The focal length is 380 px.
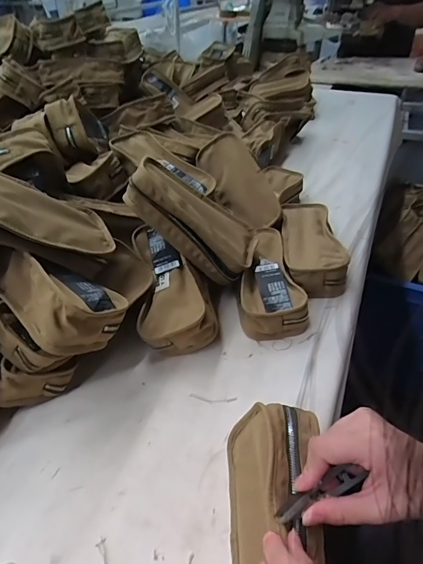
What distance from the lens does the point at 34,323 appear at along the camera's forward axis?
1.148ft

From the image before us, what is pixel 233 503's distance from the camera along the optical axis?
13.26 inches

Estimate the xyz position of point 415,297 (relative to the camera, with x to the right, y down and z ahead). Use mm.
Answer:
(533, 40, 985)

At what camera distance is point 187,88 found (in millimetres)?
1079

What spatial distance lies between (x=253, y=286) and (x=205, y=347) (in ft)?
0.341

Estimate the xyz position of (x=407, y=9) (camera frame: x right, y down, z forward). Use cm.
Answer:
(75.4, -104.9, 145.4)

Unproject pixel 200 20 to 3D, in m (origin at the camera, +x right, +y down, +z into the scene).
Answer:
(-0.063, -1.502, 2.163)

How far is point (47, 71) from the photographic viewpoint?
858 millimetres

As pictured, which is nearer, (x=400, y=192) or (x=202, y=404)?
(x=202, y=404)

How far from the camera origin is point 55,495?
0.355 meters

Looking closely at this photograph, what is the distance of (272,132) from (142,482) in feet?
2.479

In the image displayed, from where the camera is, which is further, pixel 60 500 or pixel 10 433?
pixel 10 433

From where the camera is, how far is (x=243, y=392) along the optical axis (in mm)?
430

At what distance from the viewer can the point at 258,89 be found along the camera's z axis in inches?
46.65

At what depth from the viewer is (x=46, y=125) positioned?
60.5cm

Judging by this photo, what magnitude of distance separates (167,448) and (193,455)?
2.7 centimetres

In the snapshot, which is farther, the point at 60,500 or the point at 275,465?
the point at 60,500

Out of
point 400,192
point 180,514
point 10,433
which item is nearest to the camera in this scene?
point 180,514

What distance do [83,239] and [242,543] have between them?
332mm

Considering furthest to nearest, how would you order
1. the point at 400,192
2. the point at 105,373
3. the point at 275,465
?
the point at 400,192
the point at 105,373
the point at 275,465

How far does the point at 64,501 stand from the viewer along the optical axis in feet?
1.151

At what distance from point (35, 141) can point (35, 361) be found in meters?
0.289

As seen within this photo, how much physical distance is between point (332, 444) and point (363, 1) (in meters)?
1.803
